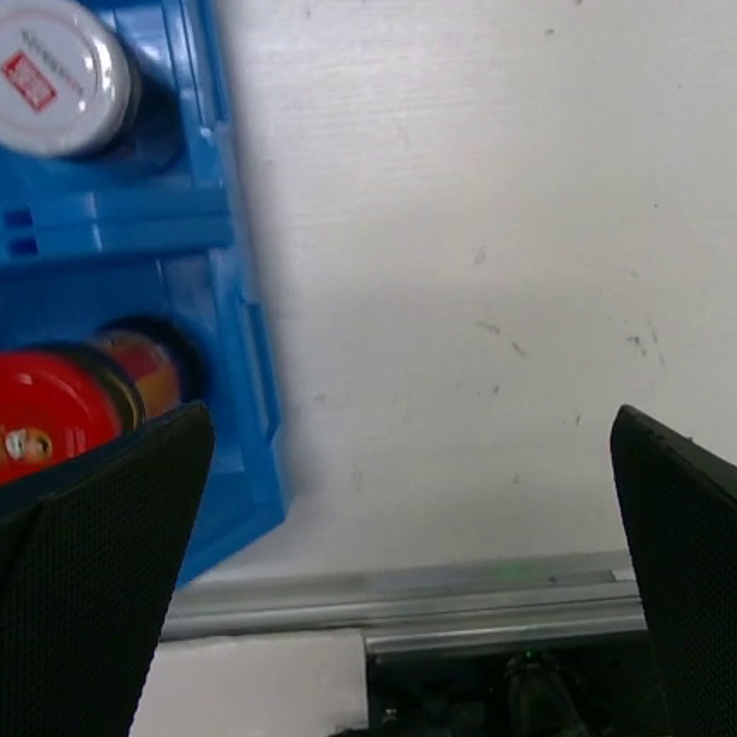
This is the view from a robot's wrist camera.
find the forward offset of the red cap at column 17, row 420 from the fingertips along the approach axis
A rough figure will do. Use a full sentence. The forward offset of the red cap at column 17, row 420 from the gripper's fingertips along the approach axis is 44 millimeters.
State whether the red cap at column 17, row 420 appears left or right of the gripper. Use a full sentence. To center on the red cap at column 17, row 420, the arm must translate left.
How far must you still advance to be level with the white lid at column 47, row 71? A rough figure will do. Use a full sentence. The along-axis distance from the fingertips to the white lid at column 47, row 71 works out to 158 millimeters.
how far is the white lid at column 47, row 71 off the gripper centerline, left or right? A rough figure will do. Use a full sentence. Compared with the fingertips, the white lid at column 47, row 71 sits off to the side by 143 millimeters left.
